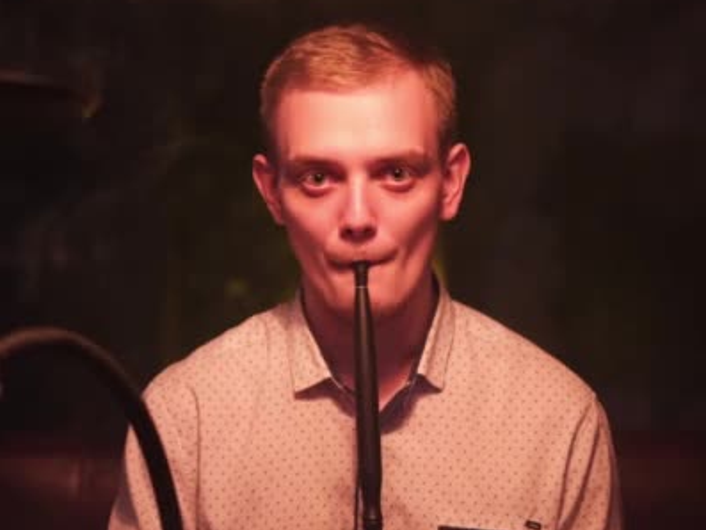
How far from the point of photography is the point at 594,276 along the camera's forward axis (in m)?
2.60

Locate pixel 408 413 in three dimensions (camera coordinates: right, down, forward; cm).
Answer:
(8, 23, 183)

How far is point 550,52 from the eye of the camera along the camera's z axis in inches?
103

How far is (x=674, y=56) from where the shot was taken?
2606mm

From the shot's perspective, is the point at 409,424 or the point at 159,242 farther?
the point at 159,242

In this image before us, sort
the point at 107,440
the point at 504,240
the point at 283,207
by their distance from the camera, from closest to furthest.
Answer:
the point at 283,207, the point at 107,440, the point at 504,240

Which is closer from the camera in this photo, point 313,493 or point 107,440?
point 313,493

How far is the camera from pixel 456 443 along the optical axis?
5.95ft

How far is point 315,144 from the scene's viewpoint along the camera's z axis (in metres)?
1.72

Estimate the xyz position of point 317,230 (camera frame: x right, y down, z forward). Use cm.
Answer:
(-5, -5, 172)

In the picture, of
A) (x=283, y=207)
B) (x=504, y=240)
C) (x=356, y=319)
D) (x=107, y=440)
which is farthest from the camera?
(x=504, y=240)

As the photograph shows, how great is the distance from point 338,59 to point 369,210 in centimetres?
24

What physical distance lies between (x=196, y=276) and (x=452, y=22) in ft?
2.63

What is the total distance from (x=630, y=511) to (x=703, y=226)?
725mm

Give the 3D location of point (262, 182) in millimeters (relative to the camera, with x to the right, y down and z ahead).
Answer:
(-143, -130, 1859)

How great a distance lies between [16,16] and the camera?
270 centimetres

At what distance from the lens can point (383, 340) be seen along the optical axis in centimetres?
182

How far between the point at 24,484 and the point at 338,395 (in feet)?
2.19

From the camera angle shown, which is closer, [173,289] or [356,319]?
[356,319]

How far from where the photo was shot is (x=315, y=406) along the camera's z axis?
6.02ft

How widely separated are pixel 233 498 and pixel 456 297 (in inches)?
36.7

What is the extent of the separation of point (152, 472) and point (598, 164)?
6.13ft

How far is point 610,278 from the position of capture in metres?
2.59
